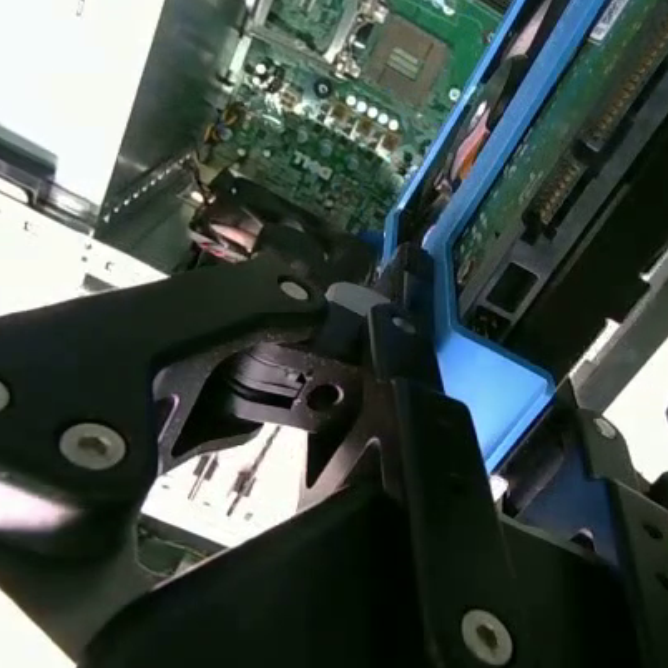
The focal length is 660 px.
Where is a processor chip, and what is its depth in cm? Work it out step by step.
Position in the image: (407, 62)
Edges: (375, 45), (437, 77)
Apparent size = √((437 - 375)² + (77 - 45)²) = 70 px
Real size ≈ 4.1 cm
Distance from the camera = focal length × real size / apparent size = 660 × 4.1 / 70 = 38.7 cm
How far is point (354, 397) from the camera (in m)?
0.115
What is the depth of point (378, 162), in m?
0.427
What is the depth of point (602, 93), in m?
0.121
